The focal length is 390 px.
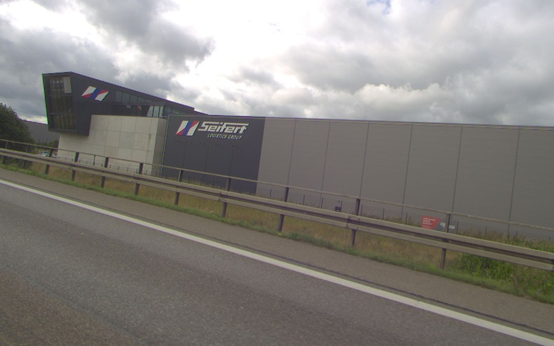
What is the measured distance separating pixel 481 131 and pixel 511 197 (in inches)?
377

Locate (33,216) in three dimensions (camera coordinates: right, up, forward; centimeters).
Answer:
(-444, -77, 754)

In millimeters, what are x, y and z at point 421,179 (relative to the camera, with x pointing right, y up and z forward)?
(21907, -920, 57409)

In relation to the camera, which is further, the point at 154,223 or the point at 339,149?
the point at 339,149

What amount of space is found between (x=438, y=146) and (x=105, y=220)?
2193 inches

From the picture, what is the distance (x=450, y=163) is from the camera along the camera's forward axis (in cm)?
5503

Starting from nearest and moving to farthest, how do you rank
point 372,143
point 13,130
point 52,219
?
point 52,219
point 13,130
point 372,143

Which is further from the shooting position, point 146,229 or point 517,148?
point 517,148

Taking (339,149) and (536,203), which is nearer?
(536,203)

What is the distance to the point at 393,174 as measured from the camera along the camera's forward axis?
60.1m

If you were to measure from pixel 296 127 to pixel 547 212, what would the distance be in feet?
137

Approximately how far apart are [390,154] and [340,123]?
10818 mm

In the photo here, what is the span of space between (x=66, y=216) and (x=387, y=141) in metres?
57.7

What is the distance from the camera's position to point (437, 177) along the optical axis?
55986 millimetres

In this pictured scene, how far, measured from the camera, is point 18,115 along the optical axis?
1263 inches

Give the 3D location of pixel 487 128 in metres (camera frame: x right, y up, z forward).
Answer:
(29.57, 6.09, 52.32)

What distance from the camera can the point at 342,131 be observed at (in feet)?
217

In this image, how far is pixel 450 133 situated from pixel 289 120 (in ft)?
96.1

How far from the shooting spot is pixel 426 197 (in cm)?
5666

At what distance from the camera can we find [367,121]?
63.5 meters

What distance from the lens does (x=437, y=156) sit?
56.2 metres

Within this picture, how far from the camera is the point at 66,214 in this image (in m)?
8.22

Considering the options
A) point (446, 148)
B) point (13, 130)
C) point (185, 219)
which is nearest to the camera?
point (185, 219)
